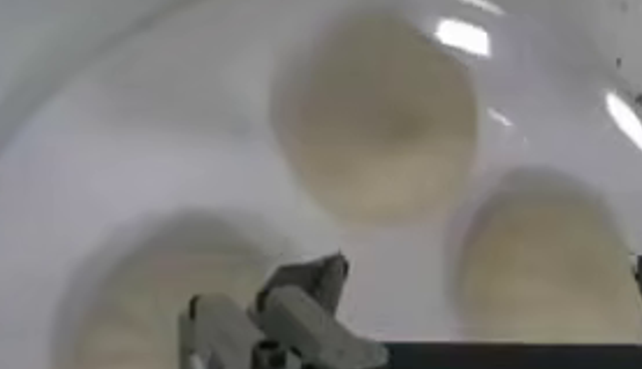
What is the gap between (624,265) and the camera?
0.327m

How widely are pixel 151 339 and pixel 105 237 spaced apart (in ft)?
0.133

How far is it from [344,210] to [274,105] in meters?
0.050

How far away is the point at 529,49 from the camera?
0.323 metres

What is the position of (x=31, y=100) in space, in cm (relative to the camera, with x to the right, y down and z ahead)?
(-10.1, -3.1, 28.9)

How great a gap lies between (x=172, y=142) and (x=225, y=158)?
2.0cm

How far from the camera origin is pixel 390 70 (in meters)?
0.314

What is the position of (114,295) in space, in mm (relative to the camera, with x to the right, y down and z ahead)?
(-72, 39, 298)

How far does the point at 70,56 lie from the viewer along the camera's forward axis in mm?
293

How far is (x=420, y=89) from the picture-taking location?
0.316m

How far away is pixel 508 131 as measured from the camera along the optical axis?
0.322 meters

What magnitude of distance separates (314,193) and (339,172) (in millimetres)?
13

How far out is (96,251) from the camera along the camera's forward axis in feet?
0.973

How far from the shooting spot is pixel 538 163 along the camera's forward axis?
32.4 cm

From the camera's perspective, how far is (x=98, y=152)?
29.4 cm

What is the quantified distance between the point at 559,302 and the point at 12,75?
23.4 cm

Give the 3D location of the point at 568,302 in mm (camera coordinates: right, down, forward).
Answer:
(107, 52, 324)

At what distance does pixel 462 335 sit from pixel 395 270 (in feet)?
0.128
